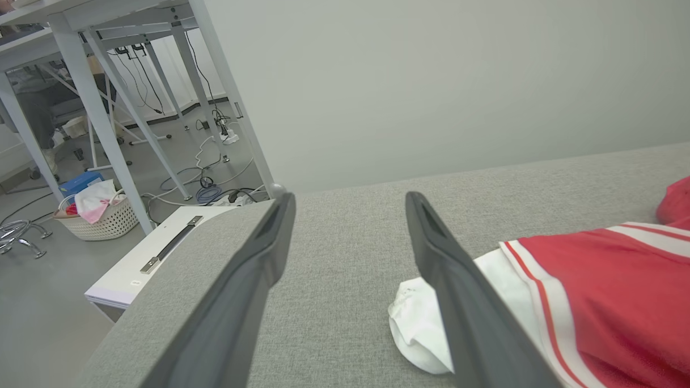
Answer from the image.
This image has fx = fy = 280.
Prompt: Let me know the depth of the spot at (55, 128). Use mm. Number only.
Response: 1759

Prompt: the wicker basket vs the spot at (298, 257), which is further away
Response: wicker basket

